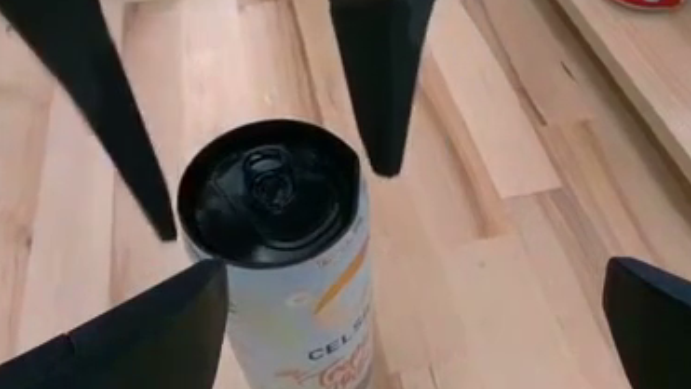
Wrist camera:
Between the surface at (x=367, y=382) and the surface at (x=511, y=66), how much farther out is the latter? About 7.0 inches.
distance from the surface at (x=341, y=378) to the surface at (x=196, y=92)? About 10.6 inches.
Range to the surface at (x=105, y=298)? About 13.2 inches.
